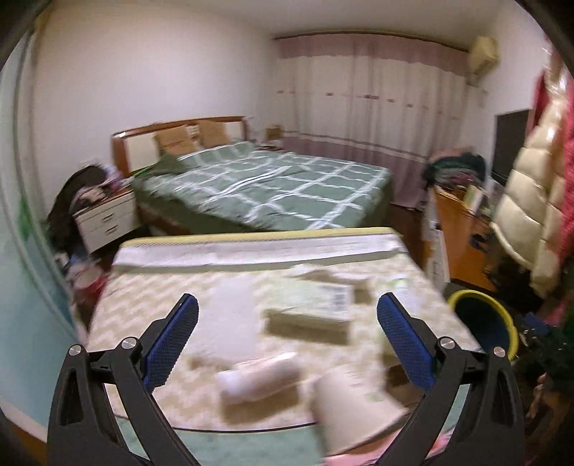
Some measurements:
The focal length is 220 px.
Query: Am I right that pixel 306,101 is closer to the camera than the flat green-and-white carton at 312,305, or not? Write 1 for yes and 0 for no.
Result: 0
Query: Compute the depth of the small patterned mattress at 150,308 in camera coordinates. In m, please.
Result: I'd estimate 0.301 m.
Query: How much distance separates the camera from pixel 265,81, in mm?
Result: Pixel 265,81 sits about 2956 mm away.
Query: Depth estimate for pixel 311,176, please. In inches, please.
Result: Around 64.9 in.
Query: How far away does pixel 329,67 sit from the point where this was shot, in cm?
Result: I'd say 250.4 cm.
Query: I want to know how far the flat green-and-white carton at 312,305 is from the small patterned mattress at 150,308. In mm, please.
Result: ~260 mm
